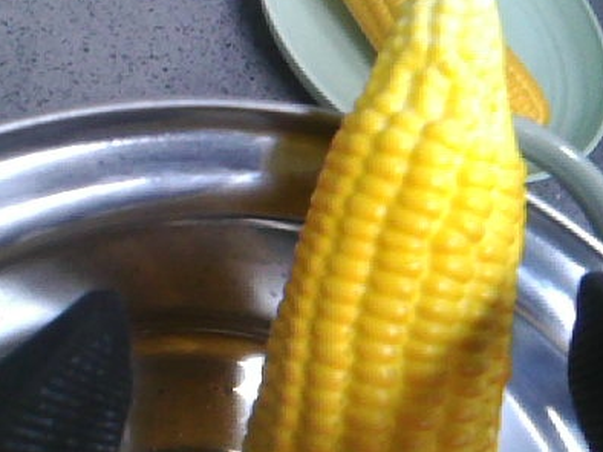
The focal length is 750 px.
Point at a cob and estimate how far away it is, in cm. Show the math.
Location: (374, 425)
Edge pixels: (302, 234), (514, 277)
Apparent size = √((514 - 302)² + (277 - 234)²) = 216 px
Physical size ≈ 3.7 cm
Distance = focal length · physical size / apparent size = 750 · 3.7 / 216 = 12.8 cm
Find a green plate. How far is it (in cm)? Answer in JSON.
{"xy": [551, 23], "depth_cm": 41.2}
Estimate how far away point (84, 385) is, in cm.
9.5
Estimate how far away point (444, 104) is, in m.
0.13
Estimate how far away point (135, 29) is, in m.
0.31
